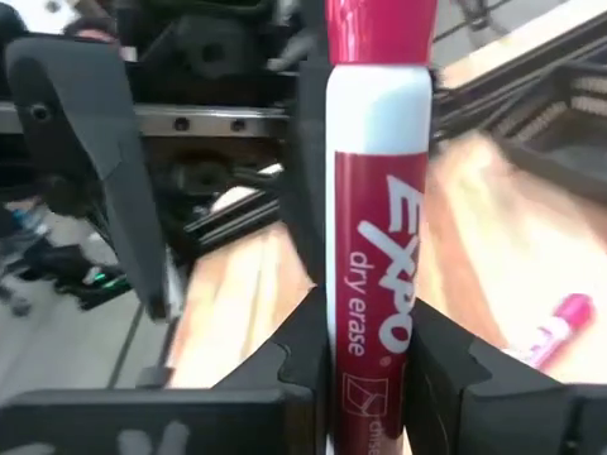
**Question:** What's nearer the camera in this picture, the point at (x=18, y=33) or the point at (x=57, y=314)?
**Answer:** the point at (x=18, y=33)

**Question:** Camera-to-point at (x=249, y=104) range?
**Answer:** 15.8 centimeters

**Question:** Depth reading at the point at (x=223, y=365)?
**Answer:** 47.2 centimeters

